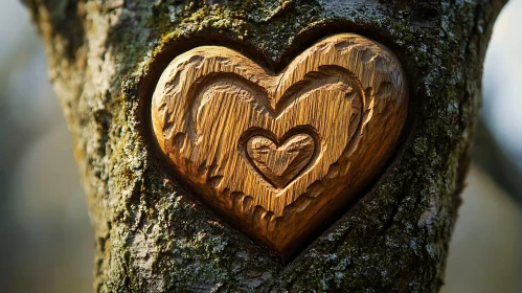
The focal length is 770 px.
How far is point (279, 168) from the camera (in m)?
0.465
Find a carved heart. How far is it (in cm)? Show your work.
Position in the image: (281, 132)
Endpoints: (160, 144), (405, 117)
Size in pixels = √((405 - 160)² + (144 - 117)²) = 246 px
Real size ≈ 15.0 cm
Distance from the camera = focal length · real size / size in pixels = 770 · 15.0 / 246 = 47.0 cm
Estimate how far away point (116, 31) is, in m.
0.537
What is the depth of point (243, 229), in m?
0.474
